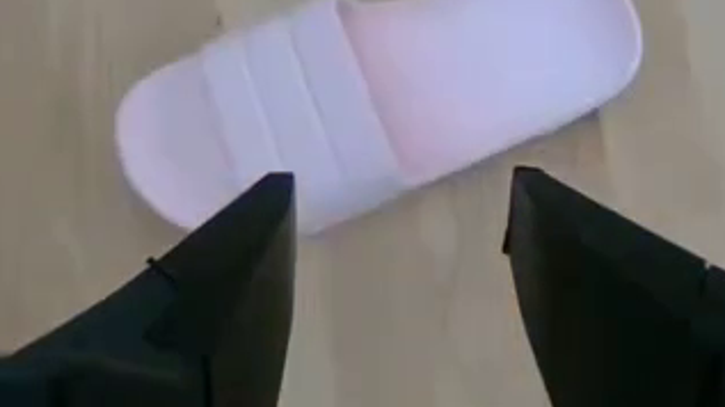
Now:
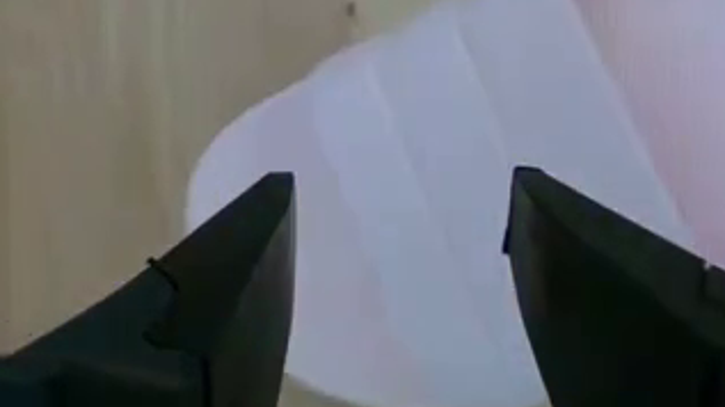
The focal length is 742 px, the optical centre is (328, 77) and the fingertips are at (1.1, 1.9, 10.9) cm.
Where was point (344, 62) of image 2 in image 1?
[223, 39]
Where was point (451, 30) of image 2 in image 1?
[285, 35]
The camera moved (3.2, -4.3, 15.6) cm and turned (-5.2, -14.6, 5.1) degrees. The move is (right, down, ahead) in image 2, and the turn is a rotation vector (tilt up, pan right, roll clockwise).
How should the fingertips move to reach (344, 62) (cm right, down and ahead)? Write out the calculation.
Match in image 1: (223, 39)
Lens distortion: small
Corrected for the turn = (223, 39) rotated by (5.2, 14.6, -5.1) degrees = (407, -28)
Shift in y = -28 − 62 = -90 px
Pixels from centre = -28 − 77 = -105 px
Depth = (focal length × move down − pixels from centre × move ahead) / shift = (742 × (-4.3) − (-105) × 15.6) / (-90) = (-3190.6 − (-1638)) / (-90) = -1552.6 / (-90) = 17.3 cm
Right of the camera = (x − centre x) × depth / focal length = (344 − 328) × 17.3 / 742 = 0.4 cm
Down from the camera = (y − centre y) × depth / focal length = (62 − 77) × 17.3 / 742 = -0.3 cm
From the fingertips = (right, down, depth) − fingertips = (0.4, -0.3, 17.3) − (1.1, 1.9, 10.9) = (-0.7, -2.2, 6.4) cm
Between the fingers? no
